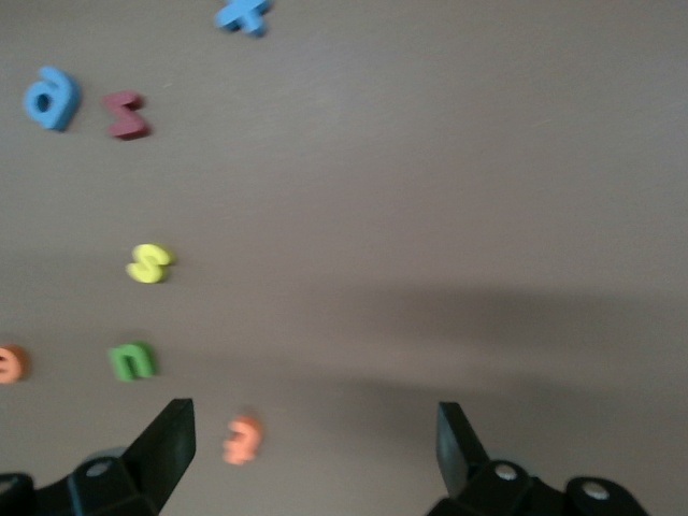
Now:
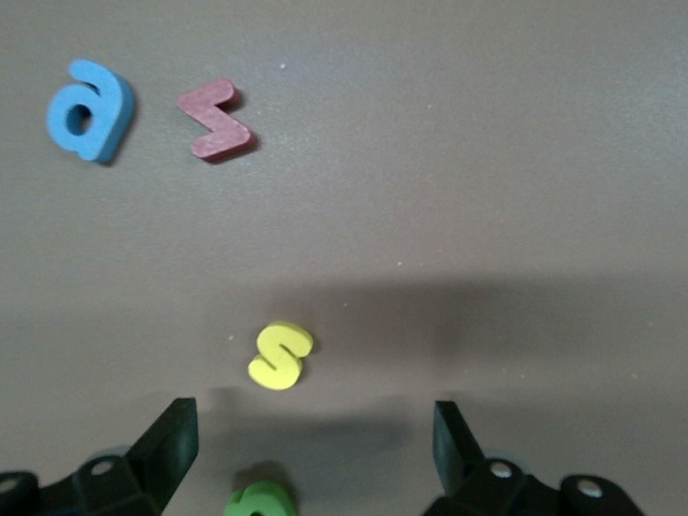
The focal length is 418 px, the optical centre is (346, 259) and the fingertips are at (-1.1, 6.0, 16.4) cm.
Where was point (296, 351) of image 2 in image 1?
[161, 261]
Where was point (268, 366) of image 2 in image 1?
[139, 267]
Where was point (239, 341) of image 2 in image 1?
[122, 250]
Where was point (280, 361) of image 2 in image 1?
[148, 266]
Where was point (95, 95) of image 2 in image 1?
[54, 89]
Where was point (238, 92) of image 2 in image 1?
[139, 98]
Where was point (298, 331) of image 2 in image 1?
[163, 249]
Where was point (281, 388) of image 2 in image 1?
[148, 282]
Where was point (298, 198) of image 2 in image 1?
[173, 168]
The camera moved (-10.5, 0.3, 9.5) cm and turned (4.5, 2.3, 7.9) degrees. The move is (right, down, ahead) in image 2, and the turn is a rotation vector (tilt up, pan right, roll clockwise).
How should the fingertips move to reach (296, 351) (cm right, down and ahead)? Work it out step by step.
Match in image 1: (161, 261)
Lens distortion: small
Without the rotation = (161, 261) rotated by (-4.5, -2.3, -7.9) degrees = (144, 321)
Disparity in x = 144 - 296 = -152 px
Pixels from centre = 144 - 346 = -202 px
Depth = (focal length × move right - pixels from centre × move ahead) / disparity = (418 × (-10.5) - (-202) × 9.5) / (-152) = (-4389 - (-1919)) / (-152) = -2470 / (-152) = 16.2 cm
Right of the camera = (x - centre x) × depth / focal length = (296 - 346) × 16.2 / 418 = -1.9 cm
Down from the camera = (y - centre y) × depth / focal length = (351 - 259) × 16.2 / 418 = 3.6 cm
Offset = (right, down, depth) - fingertips = (-1.9, 3.6, 16.2) - (-1.1, 6.0, 16.4) = (-0.8, -2.4, -0.2) cm
Is that point where the fingertips would close? no
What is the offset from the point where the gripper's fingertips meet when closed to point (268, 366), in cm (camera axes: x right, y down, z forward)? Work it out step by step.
Match in image 1: (139, 267)
Lens distortion: small
Without the rotation = (139, 267) rotated by (-4.5, -2.3, -7.9) degrees = (122, 331)
Disparity in x = 122 - 268 = -146 px
Pixels from centre = 122 - 346 = -224 px
Depth = (focal length × move right - pixels from centre × move ahead) / disparity = (418 × (-10.5) - (-224) × 9.5) / (-146) = (-4389 - (-2128)) / (-146) = -2261 / (-146) = 15.5 cm
Right of the camera = (x - centre x) × depth / focal length = (268 - 346) × 15.5 / 418 = -2.9 cm
Down from the camera = (y - centre y) × depth / focal length = (366 - 259) × 15.5 / 418 = 4.0 cm
Offset = (right, down, depth) - fingertips = (-2.9, 4.0, 15.5) - (-1.1, 6.0, 16.4) = (-1.8, -2.0, -0.9) cm
Is that point where the fingertips would close? no
